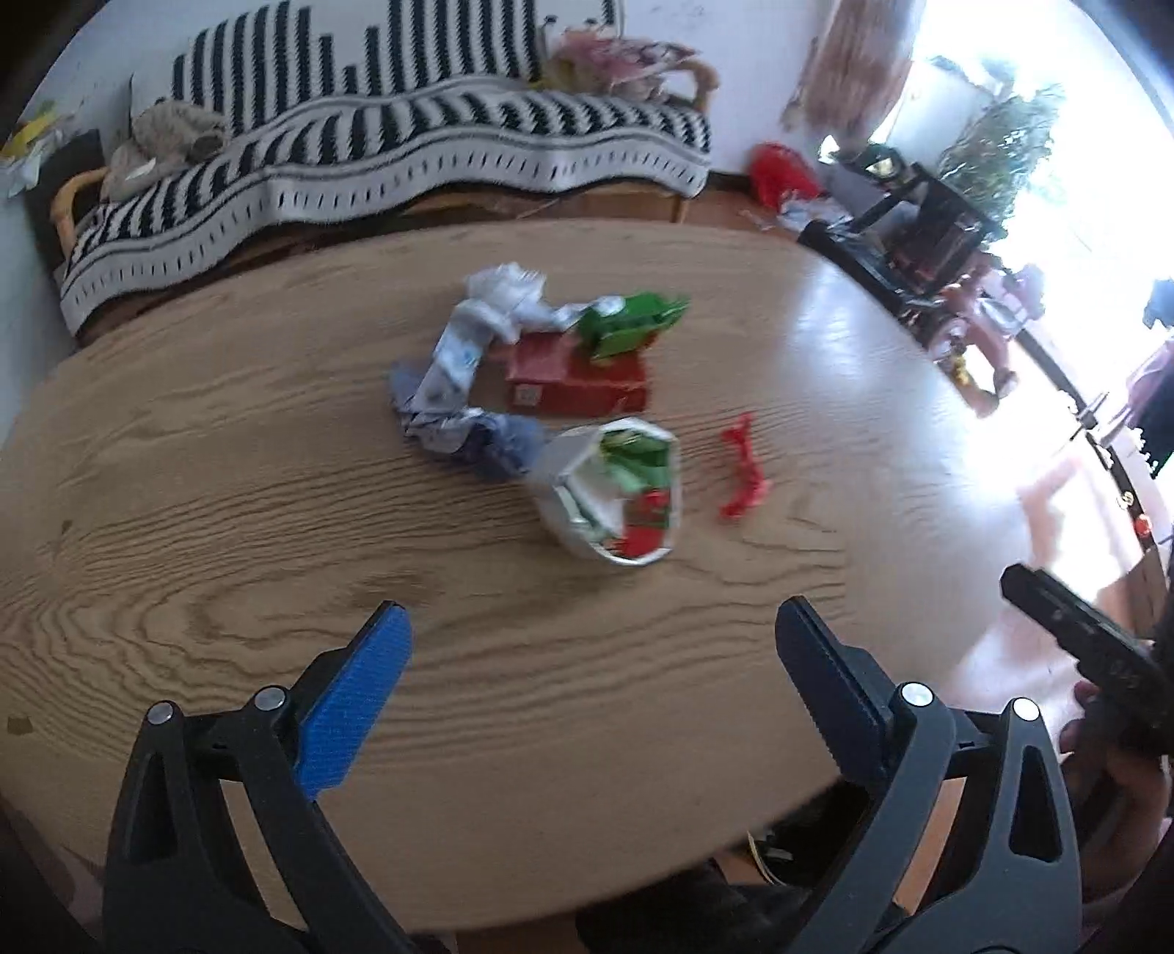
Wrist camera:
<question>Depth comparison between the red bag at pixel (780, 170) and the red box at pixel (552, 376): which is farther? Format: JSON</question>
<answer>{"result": "red bag"}</answer>
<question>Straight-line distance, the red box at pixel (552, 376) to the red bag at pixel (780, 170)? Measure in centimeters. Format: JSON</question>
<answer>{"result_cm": 225.5}</answer>
